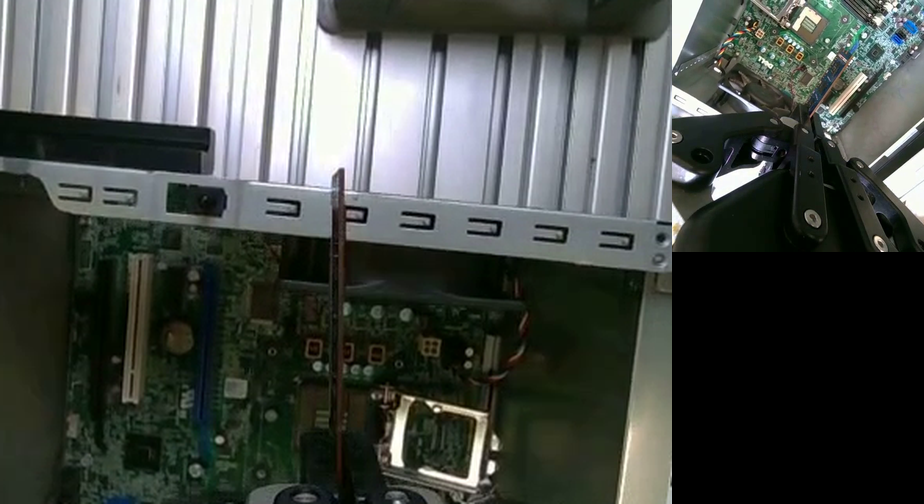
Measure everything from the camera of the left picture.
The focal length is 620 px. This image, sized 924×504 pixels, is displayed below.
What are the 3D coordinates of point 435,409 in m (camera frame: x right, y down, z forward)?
(0.057, 0.091, 0.359)

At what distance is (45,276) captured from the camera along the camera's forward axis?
1.026ft

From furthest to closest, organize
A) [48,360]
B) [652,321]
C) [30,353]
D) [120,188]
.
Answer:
[48,360] > [30,353] > [652,321] > [120,188]

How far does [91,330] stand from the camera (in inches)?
14.00

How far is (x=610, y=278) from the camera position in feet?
0.828

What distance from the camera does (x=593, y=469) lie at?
251 millimetres

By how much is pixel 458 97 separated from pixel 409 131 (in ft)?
0.116

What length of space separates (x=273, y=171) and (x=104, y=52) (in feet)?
0.403

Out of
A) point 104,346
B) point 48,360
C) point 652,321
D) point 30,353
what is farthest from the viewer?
point 104,346

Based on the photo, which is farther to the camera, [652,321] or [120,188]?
[652,321]

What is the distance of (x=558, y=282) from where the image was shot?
30.1 cm

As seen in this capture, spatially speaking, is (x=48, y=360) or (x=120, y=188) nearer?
(x=120, y=188)

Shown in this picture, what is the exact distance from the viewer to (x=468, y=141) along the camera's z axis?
37.7cm

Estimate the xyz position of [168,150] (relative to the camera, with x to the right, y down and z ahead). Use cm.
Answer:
(-6.0, -3.6, 21.8)

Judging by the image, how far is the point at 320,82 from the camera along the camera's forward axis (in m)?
0.369

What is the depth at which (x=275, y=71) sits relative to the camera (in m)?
0.367

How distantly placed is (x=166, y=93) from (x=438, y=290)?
0.732ft

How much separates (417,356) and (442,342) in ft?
0.056

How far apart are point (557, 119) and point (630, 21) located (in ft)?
0.222

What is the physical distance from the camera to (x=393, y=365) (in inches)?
14.52

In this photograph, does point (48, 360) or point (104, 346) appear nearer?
point (48, 360)

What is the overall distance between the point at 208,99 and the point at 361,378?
189 millimetres

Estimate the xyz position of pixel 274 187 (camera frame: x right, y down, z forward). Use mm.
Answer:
(-20, -21, 202)
